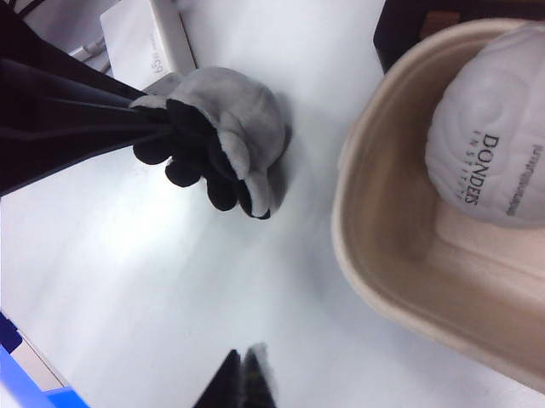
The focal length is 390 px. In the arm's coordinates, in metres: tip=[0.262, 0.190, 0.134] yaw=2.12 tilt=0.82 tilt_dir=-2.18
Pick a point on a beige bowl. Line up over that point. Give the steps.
Beige bowl: pixel (461, 280)
Going straight down, the gripper lands at: (348, 314)
Error right in the picture ~ 0.053 m
Error up in the picture ~ 0.019 m
Picture right, in the arm's axes = (cos(yaw), sin(yaw)) = (cos(2.12), sin(2.12)) = (-0.522, 0.853)
Picture up, in the arm's axes = (-sin(yaw), cos(yaw)) = (-0.853, -0.522)
Move = error right * picture right + error up * picture up = 0.053 * (-0.522, 0.853) + 0.019 * (-0.853, -0.522) = (-0.044, 0.035) m
New position = tip + move = (0.262, 0.190) + (-0.044, 0.035) = (0.218, 0.225) m
Length of the move = sqrt((-0.044)**2 + 0.035**2) = 0.056 m
Lined up before moving (within 0.02 m)? 0.056 >= 0.02, so no
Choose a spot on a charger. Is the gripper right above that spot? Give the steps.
Charger: pixel (150, 55)
Going straight down, the gripper lands at: (348, 314)
Error right in the picture ~ -0.107 m
Error up in the picture ~ 0.144 m
Picture right, in the arm's axes = (cos(yaw), sin(yaw)) = (cos(2.12), sin(2.12)) = (-0.522, 0.853)
Picture up, in the arm's axes = (-sin(yaw), cos(yaw)) = (-0.853, -0.522)
Move = error right * picture right + error up * picture up = -0.107 * (-0.522, 0.853) + 0.144 * (-0.853, -0.522) = (-0.067, -0.166) m
New position = tip + move = (0.262, 0.190) + (-0.067, -0.166) = (0.195, 0.024) m
Length of the move = sqrt((-0.067)**2 + (-0.166)**2) = 0.179 m
Lined up (within 0.02 m)? 0.179 >= 0.02, so no
